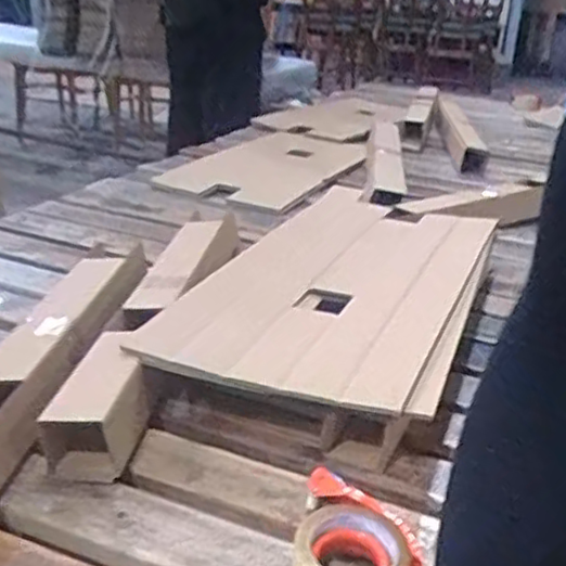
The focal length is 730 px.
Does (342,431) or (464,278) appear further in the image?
(464,278)

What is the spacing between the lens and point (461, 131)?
2299 mm

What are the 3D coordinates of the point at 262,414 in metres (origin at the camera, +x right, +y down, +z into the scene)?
(-0.024, 0.165, 0.907)

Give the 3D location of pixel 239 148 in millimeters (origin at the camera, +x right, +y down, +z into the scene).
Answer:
(-114, -356, 1943)

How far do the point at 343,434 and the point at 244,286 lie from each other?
27.2 cm

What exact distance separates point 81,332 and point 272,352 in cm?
25.7

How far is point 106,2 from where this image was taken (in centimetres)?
253.6

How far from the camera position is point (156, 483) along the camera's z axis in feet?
2.608

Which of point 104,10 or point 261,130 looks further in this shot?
point 104,10

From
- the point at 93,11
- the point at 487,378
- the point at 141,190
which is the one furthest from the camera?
the point at 93,11

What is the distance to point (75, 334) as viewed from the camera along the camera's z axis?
936mm

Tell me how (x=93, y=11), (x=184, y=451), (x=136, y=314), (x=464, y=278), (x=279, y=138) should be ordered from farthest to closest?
1. (x=93, y=11)
2. (x=279, y=138)
3. (x=464, y=278)
4. (x=136, y=314)
5. (x=184, y=451)

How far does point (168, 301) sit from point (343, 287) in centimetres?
24.7

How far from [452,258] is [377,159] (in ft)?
2.405

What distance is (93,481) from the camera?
0.781 m

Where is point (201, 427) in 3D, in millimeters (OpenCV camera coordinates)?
(-98, 175, 884)

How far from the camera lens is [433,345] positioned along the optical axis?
88.4cm

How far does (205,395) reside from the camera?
93.0 centimetres

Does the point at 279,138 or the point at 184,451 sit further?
the point at 279,138

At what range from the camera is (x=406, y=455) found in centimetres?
84.2

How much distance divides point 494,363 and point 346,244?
82.0 centimetres

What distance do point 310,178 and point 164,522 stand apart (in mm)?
1150

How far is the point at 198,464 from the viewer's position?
0.820 metres
